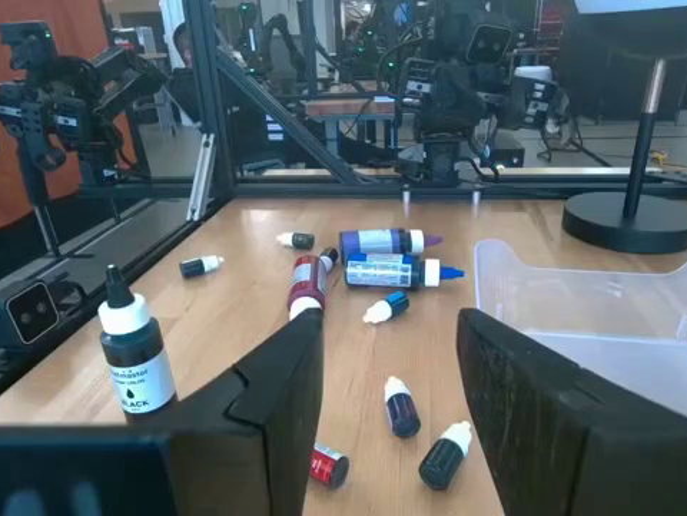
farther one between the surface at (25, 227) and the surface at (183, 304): the surface at (25, 227)
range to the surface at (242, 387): 2.6 in
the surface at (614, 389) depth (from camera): 2.7 in
